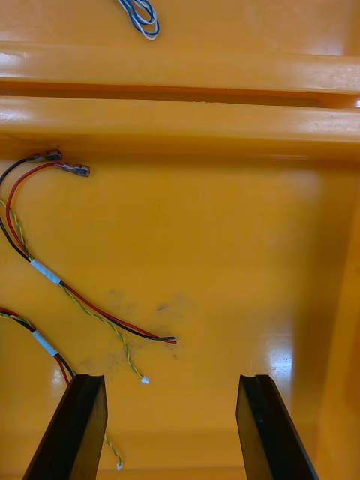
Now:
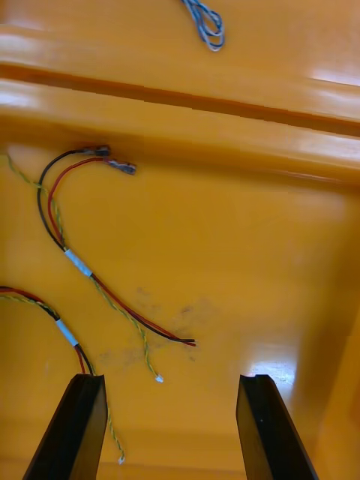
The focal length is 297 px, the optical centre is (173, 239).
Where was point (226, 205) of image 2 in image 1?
[186, 195]
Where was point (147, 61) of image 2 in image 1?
[61, 56]
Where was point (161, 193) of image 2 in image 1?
[118, 191]
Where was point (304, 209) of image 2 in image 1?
[269, 190]
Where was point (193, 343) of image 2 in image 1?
[174, 340]
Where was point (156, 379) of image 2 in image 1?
[141, 380]
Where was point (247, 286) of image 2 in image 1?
[221, 276]
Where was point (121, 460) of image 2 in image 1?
[119, 466]
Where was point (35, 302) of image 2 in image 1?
[9, 316]
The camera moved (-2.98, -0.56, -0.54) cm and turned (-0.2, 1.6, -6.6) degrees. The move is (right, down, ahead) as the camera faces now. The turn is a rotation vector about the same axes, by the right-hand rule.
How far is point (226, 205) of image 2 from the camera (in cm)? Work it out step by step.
Match in image 1: (186, 195)
Lens distortion: small
Corrected for the turn = (186, 195) rotated by (0.2, -1.6, 6.6) degrees = (183, 195)
Disparity in x = 183 − 226 = -43 px
Pixels from centre = 183 − 173 = 10 px
Depth = (focal length × move right − pixels from centre × move ahead) ÷ disparity = (297 × (-2.98) − 10 × (-0.54)) ÷ (-43) = (-885.06 − (-5.4)) ÷ (-43) = -879.66 ÷ (-43) = 20.5 cm
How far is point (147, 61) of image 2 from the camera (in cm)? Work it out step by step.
Match in image 1: (61, 56)
Lens distortion: small
Corrected for the turn = (61, 56) rotated by (0.2, -1.6, 6.6) degrees = (73, 40)
Disparity in x = 73 − 147 = -74 px
Pixels from centre = 73 − 173 = -100 px
Depth = (focal length × move right − pixels from centre × move ahead) ÷ disparity = (297 × (-2.98) − (-100) × (-0.54)) ÷ (-74) = (-885.06 − 54) ÷ (-74) = -939.06 ÷ (-74) = 12.7 cm
